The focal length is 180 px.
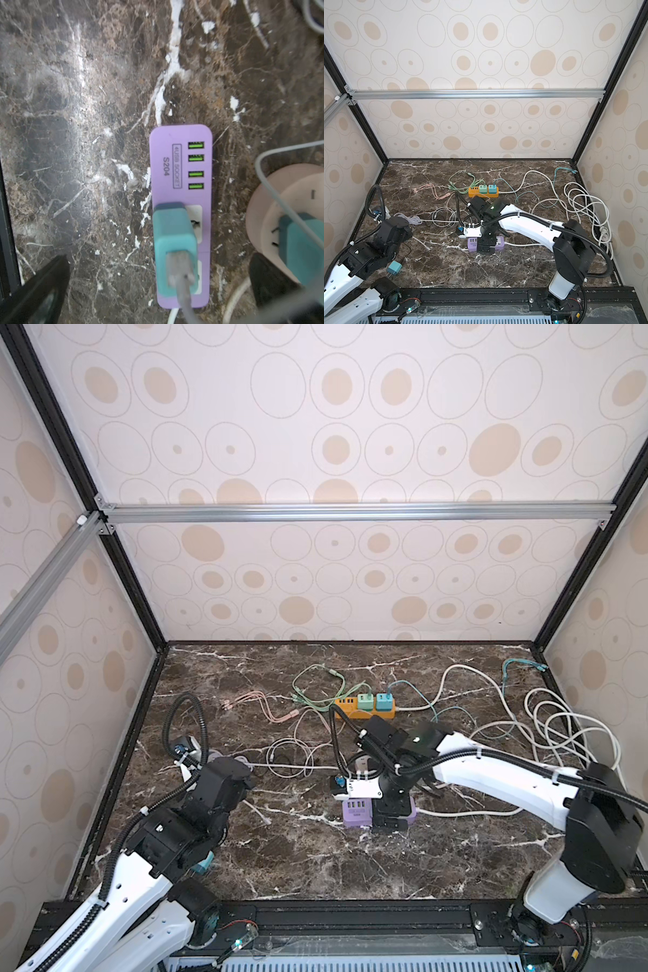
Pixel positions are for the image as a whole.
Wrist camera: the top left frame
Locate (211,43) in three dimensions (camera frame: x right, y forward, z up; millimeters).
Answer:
(42, 152, 93)

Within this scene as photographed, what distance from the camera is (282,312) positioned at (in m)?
0.072

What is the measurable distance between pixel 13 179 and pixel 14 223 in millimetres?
44

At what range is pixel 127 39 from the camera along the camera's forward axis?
15.0cm

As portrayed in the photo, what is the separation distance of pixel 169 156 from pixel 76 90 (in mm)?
99

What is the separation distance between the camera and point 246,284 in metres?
0.188

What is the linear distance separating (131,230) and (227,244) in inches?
4.03

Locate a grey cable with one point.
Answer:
(183,294)

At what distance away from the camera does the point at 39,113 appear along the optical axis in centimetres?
16.1

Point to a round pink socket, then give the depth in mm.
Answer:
(306, 190), 152 mm

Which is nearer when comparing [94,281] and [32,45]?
[32,45]

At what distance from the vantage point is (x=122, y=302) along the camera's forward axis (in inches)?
8.14

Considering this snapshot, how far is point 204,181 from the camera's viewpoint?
0.481 feet

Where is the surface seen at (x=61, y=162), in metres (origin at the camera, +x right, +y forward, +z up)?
(-0.095, 0.171, 0.000)

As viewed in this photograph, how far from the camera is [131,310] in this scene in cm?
20.9

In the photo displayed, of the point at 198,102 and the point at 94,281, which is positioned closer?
the point at 198,102

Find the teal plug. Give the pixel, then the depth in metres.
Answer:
(174, 238), 0.106 metres

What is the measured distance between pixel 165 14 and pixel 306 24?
4.62 inches

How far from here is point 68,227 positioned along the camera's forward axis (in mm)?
186

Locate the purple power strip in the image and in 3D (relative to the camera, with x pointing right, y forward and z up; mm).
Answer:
(180,157), at (14, 141, 4)
